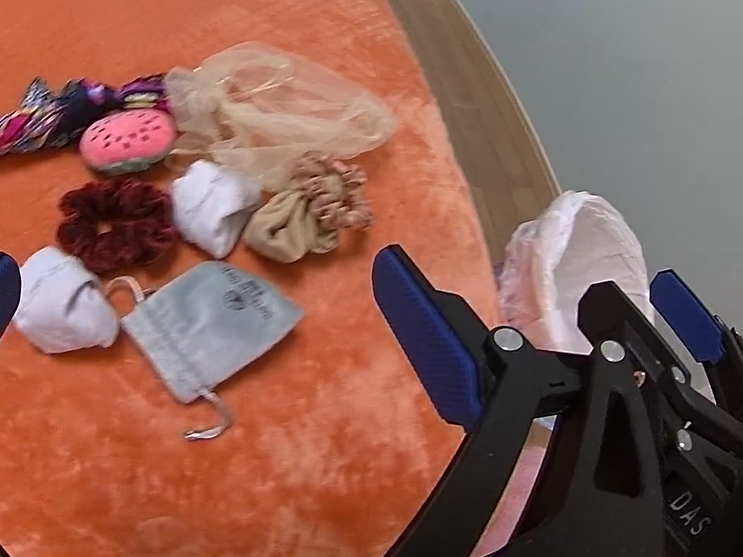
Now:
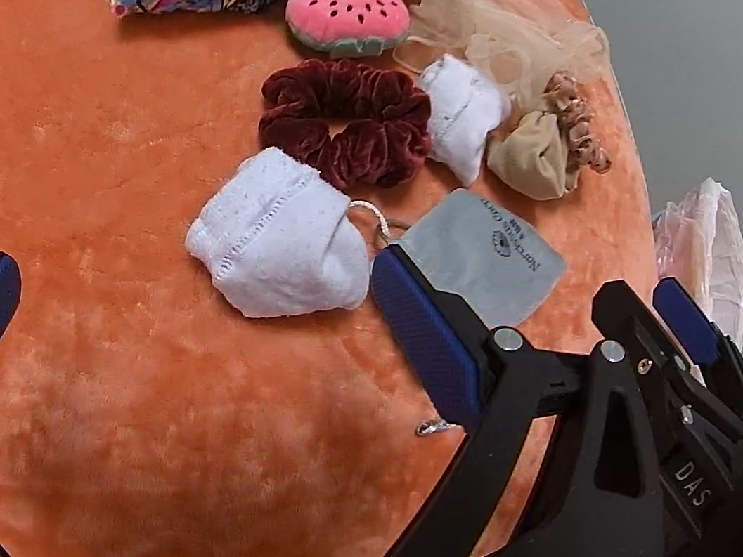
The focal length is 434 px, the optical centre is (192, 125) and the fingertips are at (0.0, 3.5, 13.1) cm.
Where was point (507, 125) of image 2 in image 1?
[256, 206]
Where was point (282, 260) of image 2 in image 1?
[45, 314]
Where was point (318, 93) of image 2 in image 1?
[90, 205]
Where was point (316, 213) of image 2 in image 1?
[65, 286]
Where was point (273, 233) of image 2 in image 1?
[40, 298]
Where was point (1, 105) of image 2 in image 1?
out of view
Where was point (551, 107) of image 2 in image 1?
[297, 186]
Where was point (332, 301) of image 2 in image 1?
[85, 340]
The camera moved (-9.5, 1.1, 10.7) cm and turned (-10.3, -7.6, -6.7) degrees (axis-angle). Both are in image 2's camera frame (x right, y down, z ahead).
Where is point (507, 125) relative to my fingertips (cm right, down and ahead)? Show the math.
Same point in image 1: (256, 206)
Lens distortion: too large to triangulate
Estimated depth ≈ 19.8 cm
Right of the camera ≈ 17.8 cm
Down from the camera ≈ 0.0 cm
Offset = (right, down, depth) - fingertips = (17.8, 0.0, 19.8) - (0.0, 3.5, 13.1) = (17.8, -3.5, 6.7) cm
Between the fingers? no
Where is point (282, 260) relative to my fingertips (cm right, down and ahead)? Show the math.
Same point in image 1: (45, 314)
Lens distortion: too large to triangulate
Estimated depth ≈ 14.4 cm
Right of the camera ≈ 3.1 cm
Down from the camera ≈ 4.7 cm
Offset = (right, down, depth) - fingertips = (3.1, 4.7, 14.4) - (0.0, 3.5, 13.1) = (3.1, 1.2, 1.3) cm
Between the fingers? maybe
